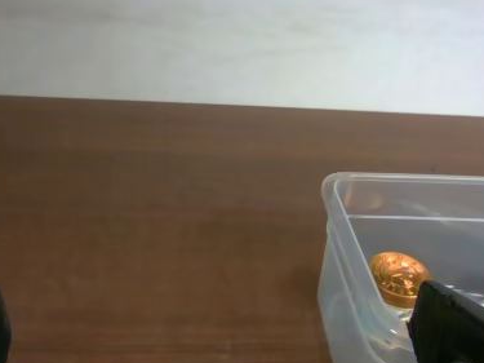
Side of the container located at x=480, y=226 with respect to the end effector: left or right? The container located at x=480, y=226? right.
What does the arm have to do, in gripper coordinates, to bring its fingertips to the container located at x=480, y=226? You'd move 7.2 in right, 3.8 in down and 6.6 in forward.
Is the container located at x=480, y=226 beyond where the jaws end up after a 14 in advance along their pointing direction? No.
